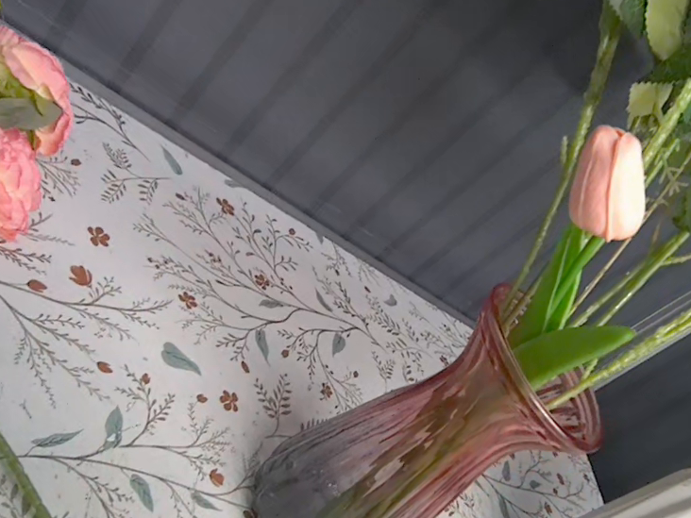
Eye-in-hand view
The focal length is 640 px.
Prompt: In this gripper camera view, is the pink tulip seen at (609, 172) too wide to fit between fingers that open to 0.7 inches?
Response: yes

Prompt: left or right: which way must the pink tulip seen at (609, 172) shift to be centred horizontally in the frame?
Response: left

